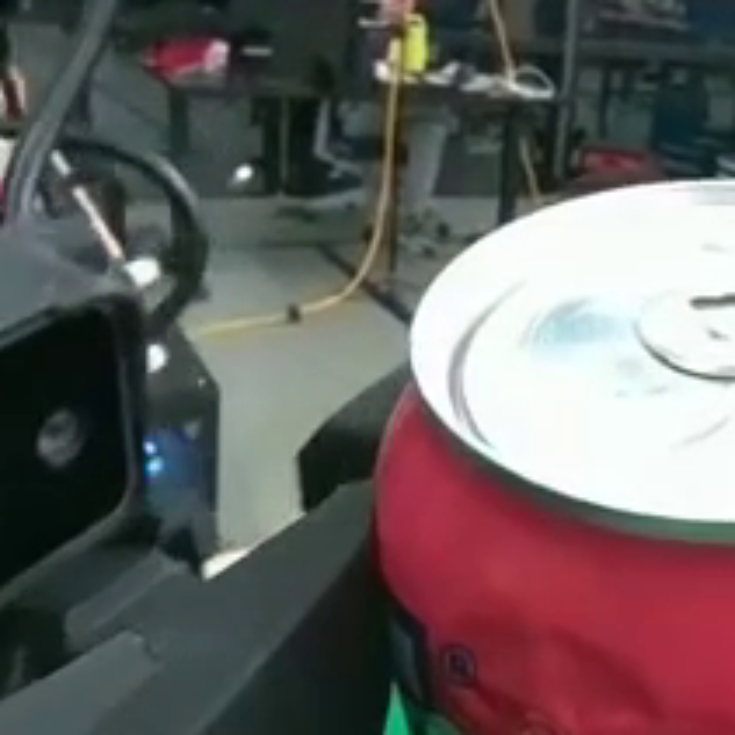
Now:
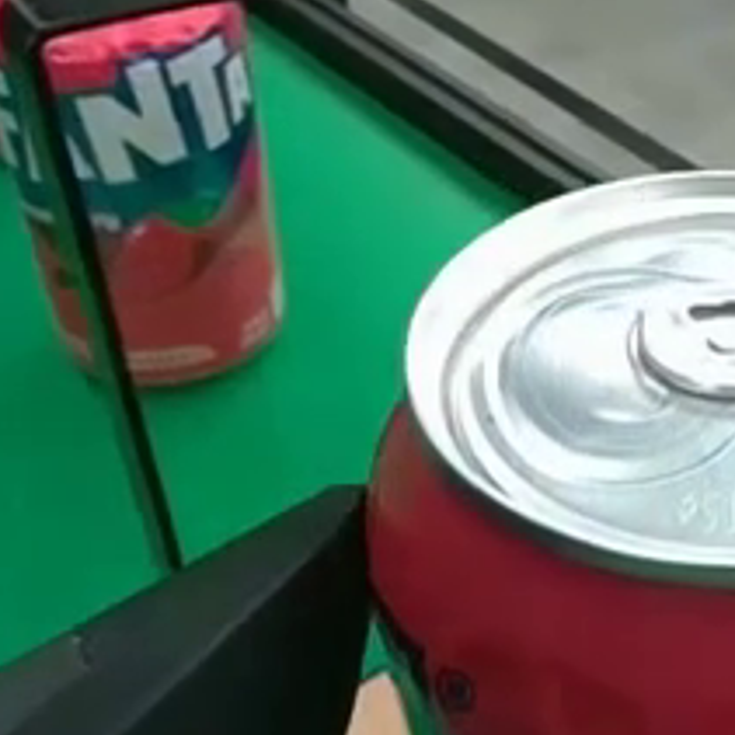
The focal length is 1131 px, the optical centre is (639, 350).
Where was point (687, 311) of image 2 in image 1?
moved
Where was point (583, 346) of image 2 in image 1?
moved
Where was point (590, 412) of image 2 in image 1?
moved
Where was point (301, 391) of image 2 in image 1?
out of view
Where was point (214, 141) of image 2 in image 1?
out of view
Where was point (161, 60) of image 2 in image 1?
out of view
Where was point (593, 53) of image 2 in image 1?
out of view
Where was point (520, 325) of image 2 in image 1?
moved
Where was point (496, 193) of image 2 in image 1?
out of view
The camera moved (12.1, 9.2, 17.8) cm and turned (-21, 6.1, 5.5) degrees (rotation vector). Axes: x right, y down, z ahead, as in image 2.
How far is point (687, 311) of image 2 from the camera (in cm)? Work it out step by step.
In image 1: it moved, so can't triangulate
Estimated depth ≈ 9.6 cm
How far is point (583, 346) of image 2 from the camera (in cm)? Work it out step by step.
In image 1: it moved, so can't triangulate
Estimated depth ≈ 9.3 cm
